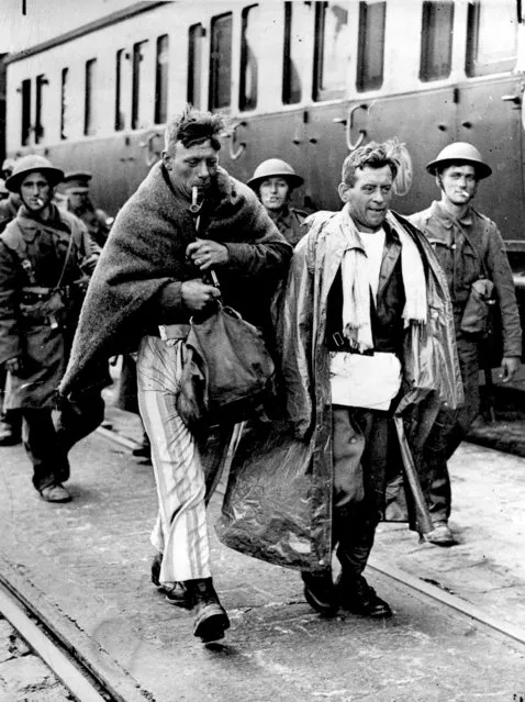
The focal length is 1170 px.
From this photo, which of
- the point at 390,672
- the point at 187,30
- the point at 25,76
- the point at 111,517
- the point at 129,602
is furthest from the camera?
the point at 25,76

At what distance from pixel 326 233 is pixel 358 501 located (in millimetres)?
1030

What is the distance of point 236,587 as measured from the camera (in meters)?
5.12

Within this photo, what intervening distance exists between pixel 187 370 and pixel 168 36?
9.29 m

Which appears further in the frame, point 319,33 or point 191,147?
point 319,33

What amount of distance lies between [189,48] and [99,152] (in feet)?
10.4

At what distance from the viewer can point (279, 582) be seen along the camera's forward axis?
17.0ft

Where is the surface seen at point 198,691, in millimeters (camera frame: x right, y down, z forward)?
(-219, 1158, 3965)

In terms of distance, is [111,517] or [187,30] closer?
[111,517]

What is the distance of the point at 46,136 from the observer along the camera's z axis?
1750 cm

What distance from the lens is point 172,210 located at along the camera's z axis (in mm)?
4340

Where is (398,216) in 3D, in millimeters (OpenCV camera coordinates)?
(545, -538, 4684)

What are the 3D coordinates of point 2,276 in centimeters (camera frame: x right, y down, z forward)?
(-149, -43, 670)

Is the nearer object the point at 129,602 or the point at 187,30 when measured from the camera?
the point at 129,602

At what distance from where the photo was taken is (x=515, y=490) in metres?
6.93

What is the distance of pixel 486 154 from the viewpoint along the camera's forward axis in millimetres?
8234

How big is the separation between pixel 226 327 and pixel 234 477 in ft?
2.18

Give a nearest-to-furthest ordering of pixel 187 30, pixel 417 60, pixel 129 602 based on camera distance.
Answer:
pixel 129 602
pixel 417 60
pixel 187 30

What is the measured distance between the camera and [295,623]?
464cm

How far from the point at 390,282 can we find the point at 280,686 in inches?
61.8

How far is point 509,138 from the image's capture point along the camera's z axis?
802 centimetres

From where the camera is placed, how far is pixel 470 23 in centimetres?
839

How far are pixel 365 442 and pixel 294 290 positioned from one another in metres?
0.65
